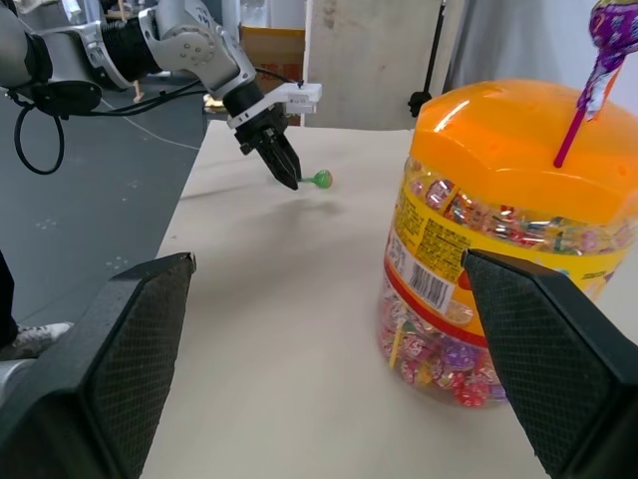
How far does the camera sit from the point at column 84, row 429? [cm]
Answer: 5.6 cm
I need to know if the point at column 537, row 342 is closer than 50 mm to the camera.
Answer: No
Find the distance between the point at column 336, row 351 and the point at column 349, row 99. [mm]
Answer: 852 mm
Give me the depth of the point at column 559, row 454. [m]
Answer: 0.065 m
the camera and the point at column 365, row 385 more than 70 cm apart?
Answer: No
